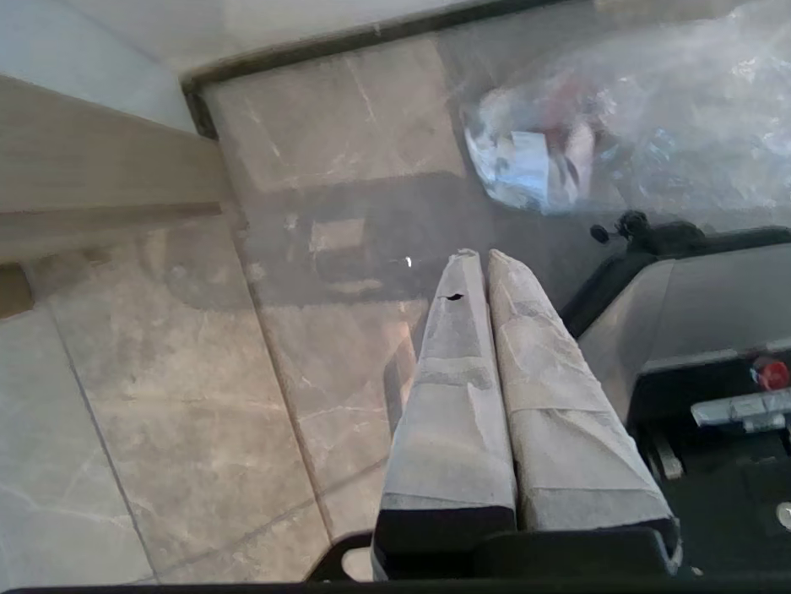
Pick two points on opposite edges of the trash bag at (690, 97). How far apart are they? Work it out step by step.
True span ~ 21.3 cm
Edge pixels: (690, 23), (692, 221)
Span in the image = sqrt((692 - 690)**2 + (221 - 23)**2) = 198 px
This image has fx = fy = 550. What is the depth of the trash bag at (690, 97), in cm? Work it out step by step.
Depth = focal length * true span / span in the image = 550 * 21.3 / 198 = 59.2 cm
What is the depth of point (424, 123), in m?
0.685
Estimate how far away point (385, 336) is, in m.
0.720
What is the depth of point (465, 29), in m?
0.670
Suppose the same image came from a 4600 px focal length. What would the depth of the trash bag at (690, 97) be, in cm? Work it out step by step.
Depth = focal length * true span / span in the image = 4600 * 21.3 / 198 = 494.8 cm
